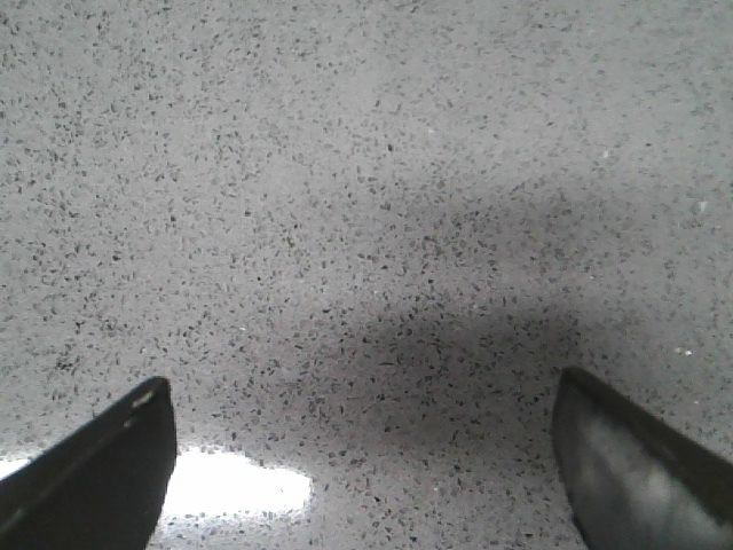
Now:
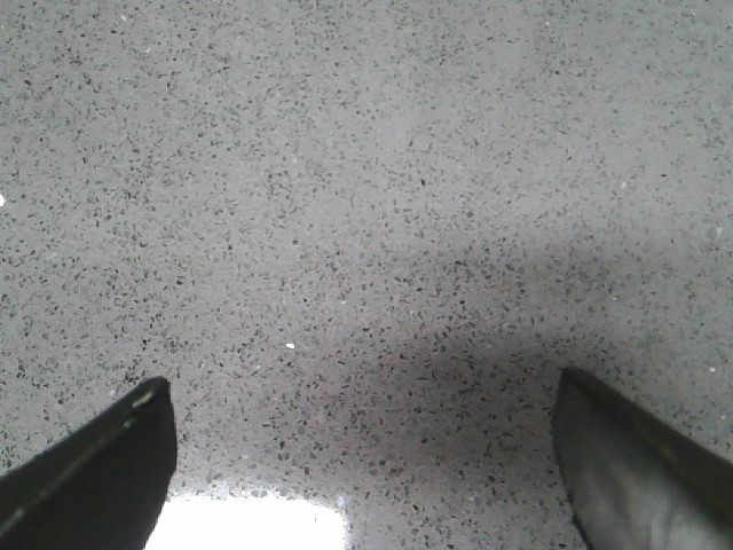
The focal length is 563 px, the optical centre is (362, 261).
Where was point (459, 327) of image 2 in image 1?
[427, 308]
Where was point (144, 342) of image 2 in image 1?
[78, 324]
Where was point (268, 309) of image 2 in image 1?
[217, 289]
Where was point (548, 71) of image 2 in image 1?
[530, 24]
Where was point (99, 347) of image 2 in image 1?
[26, 331]
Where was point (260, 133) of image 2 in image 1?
[207, 87]
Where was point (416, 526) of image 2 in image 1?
[377, 519]
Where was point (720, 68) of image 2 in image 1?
[713, 26]
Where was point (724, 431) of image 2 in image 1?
[697, 416]
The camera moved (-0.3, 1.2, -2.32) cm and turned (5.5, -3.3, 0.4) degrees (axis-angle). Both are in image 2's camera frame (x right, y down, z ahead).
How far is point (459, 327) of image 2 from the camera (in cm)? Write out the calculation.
Match in image 1: (427, 308)
Lens distortion: small
Without the rotation = (427, 308) rotated by (-5.5, 3.3, -0.4) degrees = (462, 363)
Disparity in y = 363 - 327 = 36 px
Pixels from centre = 363 - 261 = 102 px
Depth = (focal length * move down - pixels from centre * move ahead) / disparity = (563 * 1.2 - 102 * (-2.32)) / 36 = (675.6 - (-236.64)) / 36 = 912.24 / 36 = 25.3 cm
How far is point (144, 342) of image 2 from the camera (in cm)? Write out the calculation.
Match in image 1: (78, 324)
Lens distortion: small
Without the rotation = (78, 324) rotated by (-5.5, 3.3, -0.4) degrees = (114, 379)
Disparity in y = 379 - 342 = 37 px
Pixels from centre = 379 - 261 = 118 px
Depth = (focal length * move down - pixels from centre * move ahead) / disparity = (563 * 1.2 - 118 * (-2.32)) / 37 = (675.6 - (-273.76)) / 37 = 949.36 / 37 = 25.7 cm
